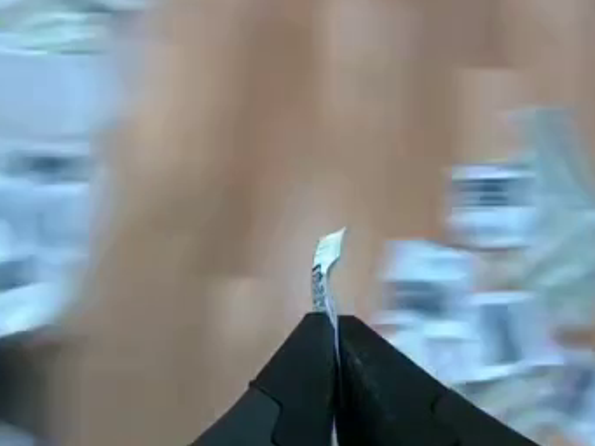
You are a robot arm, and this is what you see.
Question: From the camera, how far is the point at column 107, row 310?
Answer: ~0.309m

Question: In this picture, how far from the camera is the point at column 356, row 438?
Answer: ~0.083m

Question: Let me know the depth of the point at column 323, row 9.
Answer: ~0.404m

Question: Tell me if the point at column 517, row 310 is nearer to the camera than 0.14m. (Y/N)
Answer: N

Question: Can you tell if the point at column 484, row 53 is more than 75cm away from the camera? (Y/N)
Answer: N

